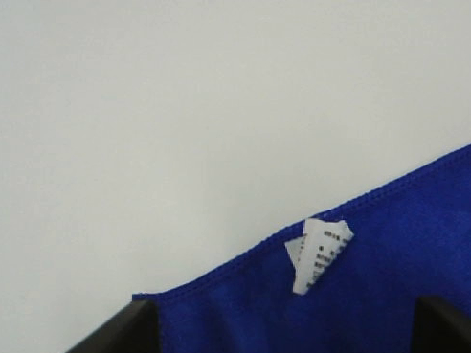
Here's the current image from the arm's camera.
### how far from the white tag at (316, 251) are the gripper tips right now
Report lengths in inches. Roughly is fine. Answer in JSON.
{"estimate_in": 2}

